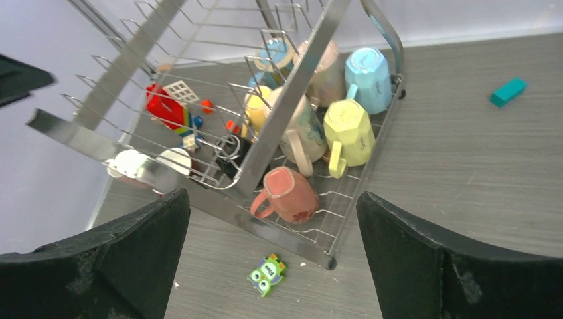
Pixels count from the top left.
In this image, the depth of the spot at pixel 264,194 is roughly 46.9 cm.
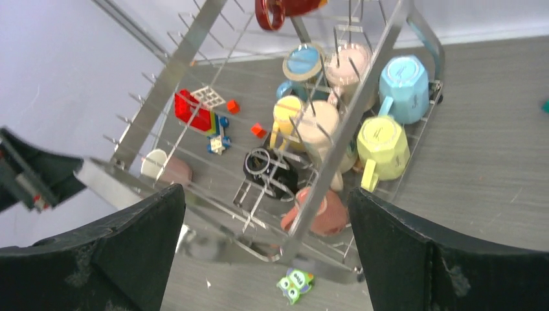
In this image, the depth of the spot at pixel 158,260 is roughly 11.6 cm.
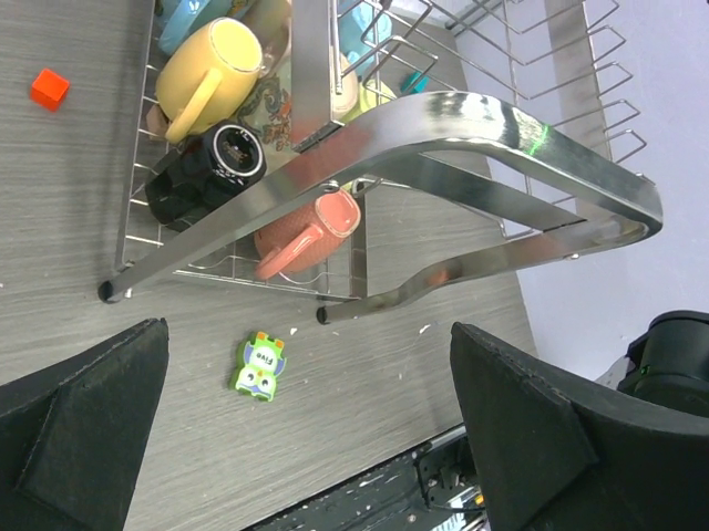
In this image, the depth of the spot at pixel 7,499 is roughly 6.8 cm.
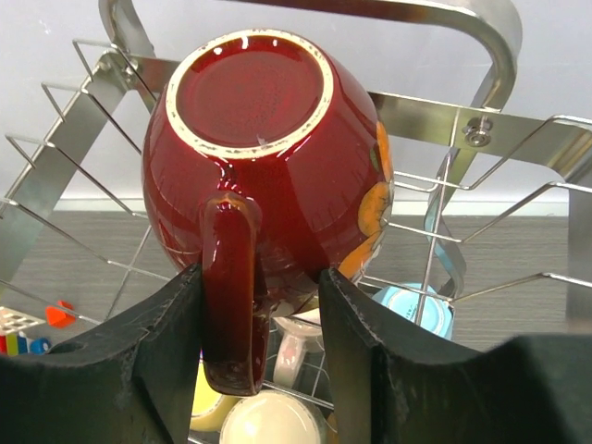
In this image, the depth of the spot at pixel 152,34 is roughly 35.1 cm.
